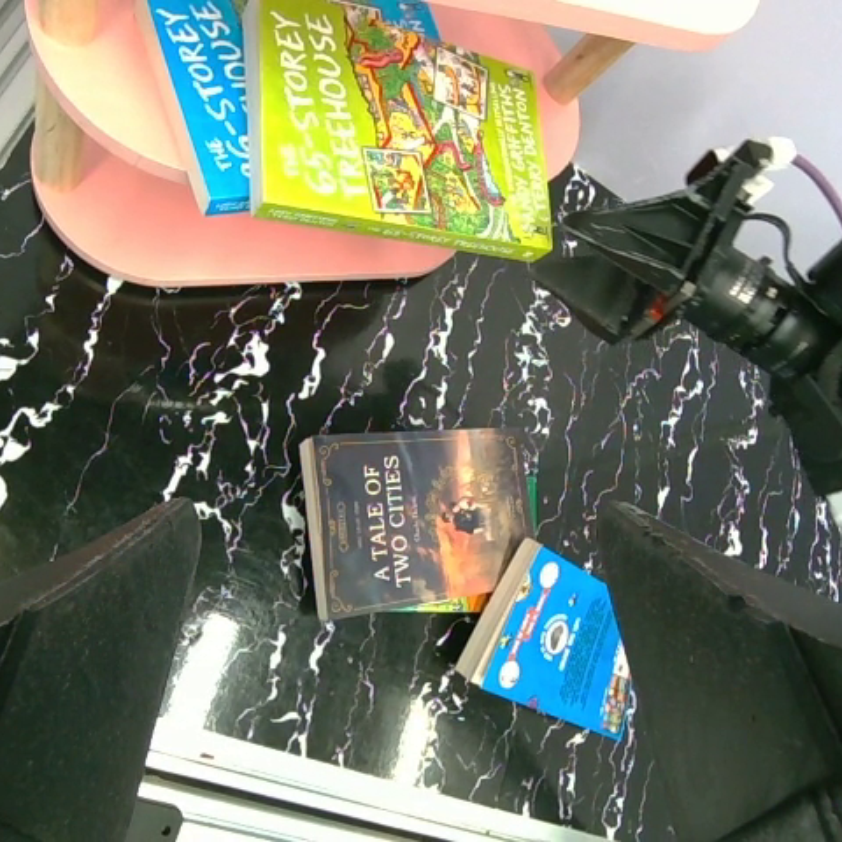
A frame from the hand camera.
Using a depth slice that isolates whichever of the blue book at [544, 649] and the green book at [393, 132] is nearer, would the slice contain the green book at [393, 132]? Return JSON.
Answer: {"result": "yes"}
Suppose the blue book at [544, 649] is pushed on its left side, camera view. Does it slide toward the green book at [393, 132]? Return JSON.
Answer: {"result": "no"}
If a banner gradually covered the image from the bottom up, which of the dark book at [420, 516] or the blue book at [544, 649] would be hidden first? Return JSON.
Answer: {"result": "the blue book"}
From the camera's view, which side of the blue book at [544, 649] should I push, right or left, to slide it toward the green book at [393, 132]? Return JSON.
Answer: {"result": "right"}
